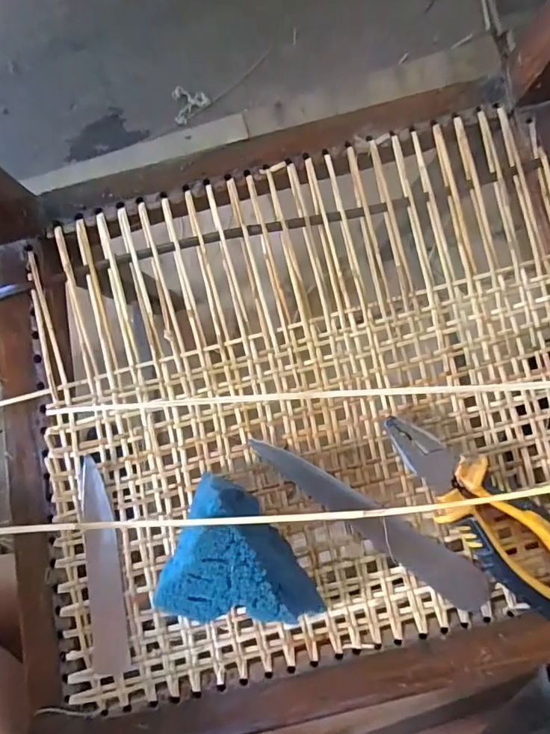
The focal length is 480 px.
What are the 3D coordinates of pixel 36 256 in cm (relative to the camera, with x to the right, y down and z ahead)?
(-17.0, -7.9, 34.0)

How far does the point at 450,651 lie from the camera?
1.036 feet

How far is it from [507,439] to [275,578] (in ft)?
0.598

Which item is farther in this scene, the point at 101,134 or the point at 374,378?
the point at 101,134

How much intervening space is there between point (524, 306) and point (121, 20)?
2.754ft

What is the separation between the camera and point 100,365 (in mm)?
332

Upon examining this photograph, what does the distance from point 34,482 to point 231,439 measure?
0.137m

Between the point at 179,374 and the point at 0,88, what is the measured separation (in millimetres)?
804

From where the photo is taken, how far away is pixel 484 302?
1.101ft

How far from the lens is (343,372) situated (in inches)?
13.04

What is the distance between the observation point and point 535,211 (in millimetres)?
340

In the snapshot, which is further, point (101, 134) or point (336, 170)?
point (101, 134)

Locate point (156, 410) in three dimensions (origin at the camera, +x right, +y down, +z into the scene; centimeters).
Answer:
(-8.2, 3.0, 32.9)

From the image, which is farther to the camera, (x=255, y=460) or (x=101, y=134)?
(x=101, y=134)

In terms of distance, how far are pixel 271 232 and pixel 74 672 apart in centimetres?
32.7

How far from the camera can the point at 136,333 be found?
332mm

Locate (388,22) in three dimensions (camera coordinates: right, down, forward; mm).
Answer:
(194, -585, 811)

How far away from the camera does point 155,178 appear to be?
0.342 m

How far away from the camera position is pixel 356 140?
34.4cm

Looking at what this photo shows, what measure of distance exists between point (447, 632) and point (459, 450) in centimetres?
12.1

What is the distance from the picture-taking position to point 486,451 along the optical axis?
326mm
